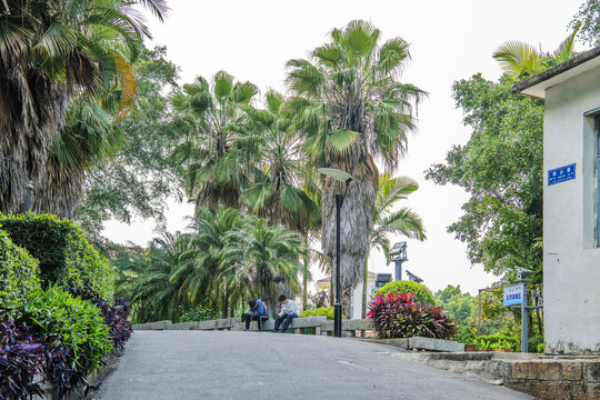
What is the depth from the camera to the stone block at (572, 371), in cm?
814.1
